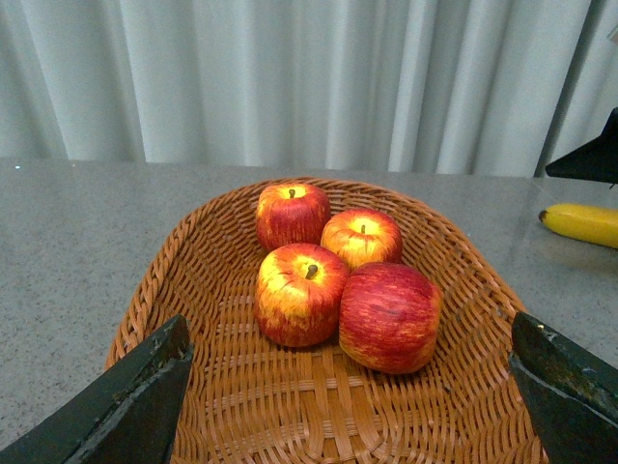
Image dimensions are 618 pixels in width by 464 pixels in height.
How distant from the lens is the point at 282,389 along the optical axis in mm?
245

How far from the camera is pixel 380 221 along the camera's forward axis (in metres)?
0.310

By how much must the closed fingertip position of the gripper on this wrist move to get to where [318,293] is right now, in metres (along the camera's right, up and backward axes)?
(-0.004, -0.018, -0.148)

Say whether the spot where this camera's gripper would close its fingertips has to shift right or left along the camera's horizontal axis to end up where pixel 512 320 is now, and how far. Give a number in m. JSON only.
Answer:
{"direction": "right", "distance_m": 0.042}

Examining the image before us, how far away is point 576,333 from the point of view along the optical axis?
1.029 ft

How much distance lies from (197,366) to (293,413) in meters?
0.071

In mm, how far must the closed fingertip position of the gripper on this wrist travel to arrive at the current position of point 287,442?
150

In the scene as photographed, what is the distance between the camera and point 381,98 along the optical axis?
61.0 cm

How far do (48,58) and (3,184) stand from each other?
7.62 inches

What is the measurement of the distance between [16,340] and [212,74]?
18.05 inches

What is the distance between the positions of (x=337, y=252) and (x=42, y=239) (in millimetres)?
339

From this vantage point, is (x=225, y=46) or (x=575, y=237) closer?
(x=575, y=237)

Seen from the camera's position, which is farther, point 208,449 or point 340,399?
point 340,399

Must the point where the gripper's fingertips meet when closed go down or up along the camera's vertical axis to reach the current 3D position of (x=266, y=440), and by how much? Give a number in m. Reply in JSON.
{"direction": "down", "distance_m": 0.095}

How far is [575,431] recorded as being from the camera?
77 mm

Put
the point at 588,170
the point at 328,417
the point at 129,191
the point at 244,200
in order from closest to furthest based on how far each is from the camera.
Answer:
the point at 328,417 < the point at 588,170 < the point at 244,200 < the point at 129,191

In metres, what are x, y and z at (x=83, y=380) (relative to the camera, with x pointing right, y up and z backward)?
(-0.153, -0.097, -0.259)

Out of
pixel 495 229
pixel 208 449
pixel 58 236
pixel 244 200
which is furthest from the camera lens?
pixel 495 229

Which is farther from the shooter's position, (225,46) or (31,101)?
(31,101)

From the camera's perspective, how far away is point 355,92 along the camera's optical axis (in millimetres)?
588

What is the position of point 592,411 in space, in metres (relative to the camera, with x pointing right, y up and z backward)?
(0.054, -0.033, -0.073)

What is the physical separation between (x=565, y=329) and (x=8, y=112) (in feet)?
2.698

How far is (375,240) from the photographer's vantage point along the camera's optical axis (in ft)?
0.951

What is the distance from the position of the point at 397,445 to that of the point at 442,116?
0.533 meters

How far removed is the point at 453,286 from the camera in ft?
0.961

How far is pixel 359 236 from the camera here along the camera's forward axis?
29.3 cm

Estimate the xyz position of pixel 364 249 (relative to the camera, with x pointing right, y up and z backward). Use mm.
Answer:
(41, -9, -285)
